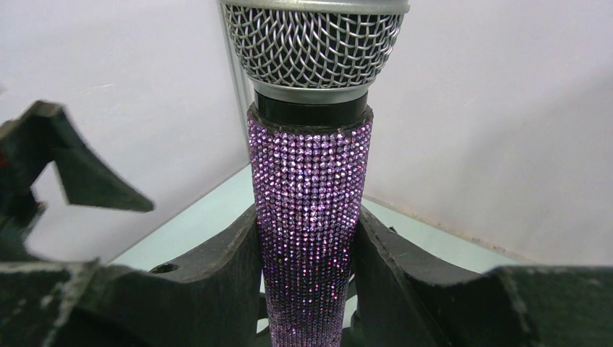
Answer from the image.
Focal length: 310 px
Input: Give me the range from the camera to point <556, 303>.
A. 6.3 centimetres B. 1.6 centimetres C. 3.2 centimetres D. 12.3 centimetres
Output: C.
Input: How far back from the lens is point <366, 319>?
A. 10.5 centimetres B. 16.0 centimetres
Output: A.
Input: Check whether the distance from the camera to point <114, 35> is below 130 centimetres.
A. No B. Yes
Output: B.
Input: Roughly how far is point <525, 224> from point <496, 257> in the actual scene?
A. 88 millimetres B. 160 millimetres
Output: A.
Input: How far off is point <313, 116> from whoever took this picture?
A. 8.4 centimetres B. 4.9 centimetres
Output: A.
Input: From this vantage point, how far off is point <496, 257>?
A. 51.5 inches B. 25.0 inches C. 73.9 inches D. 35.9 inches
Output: B.
